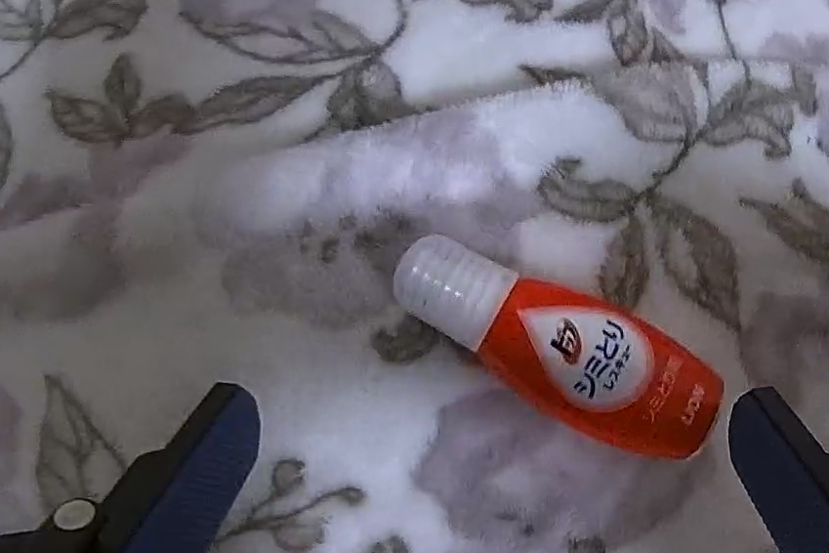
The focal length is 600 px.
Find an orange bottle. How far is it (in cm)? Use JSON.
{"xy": [589, 363], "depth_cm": 11.6}
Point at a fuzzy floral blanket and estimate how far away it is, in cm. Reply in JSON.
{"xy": [96, 95], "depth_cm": 14.2}
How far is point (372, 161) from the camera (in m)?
0.13
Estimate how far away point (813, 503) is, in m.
0.07
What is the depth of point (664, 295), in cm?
14.4
